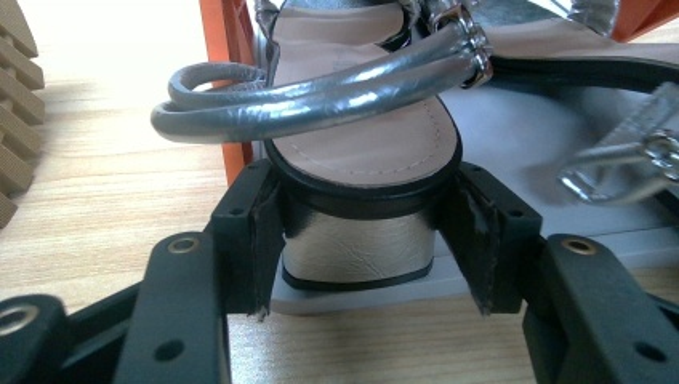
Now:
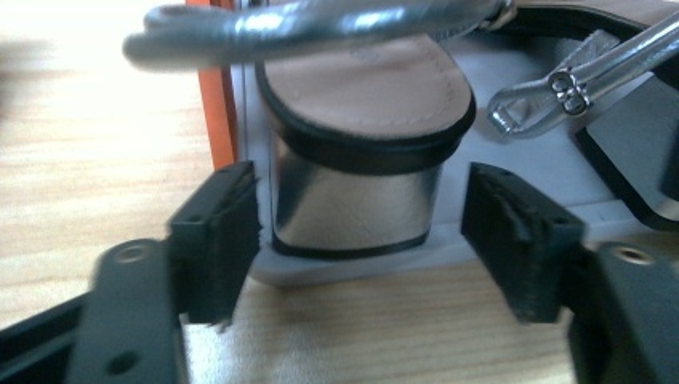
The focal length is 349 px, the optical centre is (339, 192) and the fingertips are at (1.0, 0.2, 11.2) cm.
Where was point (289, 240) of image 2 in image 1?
[297, 274]
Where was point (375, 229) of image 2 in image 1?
[376, 264]
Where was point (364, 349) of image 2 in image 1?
[370, 378]
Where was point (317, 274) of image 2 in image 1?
[326, 304]
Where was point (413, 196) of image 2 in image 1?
[409, 234]
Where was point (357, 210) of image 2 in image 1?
[357, 248]
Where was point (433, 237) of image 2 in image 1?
[436, 270]
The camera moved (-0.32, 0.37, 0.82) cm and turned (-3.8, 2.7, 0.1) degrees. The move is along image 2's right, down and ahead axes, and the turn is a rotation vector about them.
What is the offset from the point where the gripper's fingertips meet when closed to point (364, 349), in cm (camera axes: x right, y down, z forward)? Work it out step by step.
Same point in image 1: (370, 378)
Lens distortion: small
Without the rotation = (370, 378) rotated by (3.8, -2.7, -0.1) degrees = (353, 349)
Disparity in x = 353 − 364 = -11 px
Pixels from centre = 353 − 339 = 14 px
Depth = (focal length × move right − pixels from centre × move ahead) ÷ disparity = (349 × (-0.32) − 14 × 0.82) ÷ (-11) = (-111.68 − 11.48) ÷ (-11) = -123.16 ÷ (-11) = 11.2 cm
Right of the camera = (x − centre x) × depth ÷ focal length = (364 − 339) × 11.2 ÷ 349 = 0.8 cm
Down from the camera = (y − centre y) × depth ÷ focal length = (349 − 192) × 11.2 ÷ 349 = 5.0 cm
Offset = (right, down, depth) − fingertips = (0.8, 5.0, 11.2) − (1.0, 0.2, 11.2) = (-0.2, 4.8, 0.0) cm
Would the fingertips close on that exact spot? no
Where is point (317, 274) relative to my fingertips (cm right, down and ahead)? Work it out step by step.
Same point in image 1: (326, 304)
Lens distortion: small
Without the rotation = (326, 304) rotated by (3.8, -2.7, -0.1) degrees = (310, 279)
Disparity in x = 310 − 317 = -7 px, too small to triangulate
Depth ≈ 11.3 cm
Right of the camera = (x − centre x) × depth ÷ focal length = (317 − 339) × 11.3 ÷ 349 = -0.7 cm
Down from the camera = (y − centre y) × depth ÷ focal length = (274 − 192) × 11.3 ÷ 349 = 2.7 cm
Offset = (right, down, depth) − fingertips = (-0.7, 2.7, 11.3) − (1.0, 0.2, 11.2) = (-1.7, 2.5, 0.1) cm
Would the fingertips close on that exact spot? no
